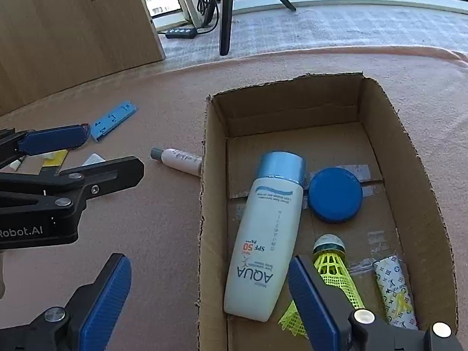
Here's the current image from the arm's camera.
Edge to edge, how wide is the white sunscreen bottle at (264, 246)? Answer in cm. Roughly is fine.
~5 centimeters
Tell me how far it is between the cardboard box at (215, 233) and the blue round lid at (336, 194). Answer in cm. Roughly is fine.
~11 centimeters
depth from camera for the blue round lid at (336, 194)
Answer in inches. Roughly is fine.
~9 inches
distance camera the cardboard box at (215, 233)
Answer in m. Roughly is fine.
~0.22 meters
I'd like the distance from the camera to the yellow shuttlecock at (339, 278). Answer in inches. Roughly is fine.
~7 inches
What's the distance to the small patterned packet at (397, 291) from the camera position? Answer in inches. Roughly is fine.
~7 inches
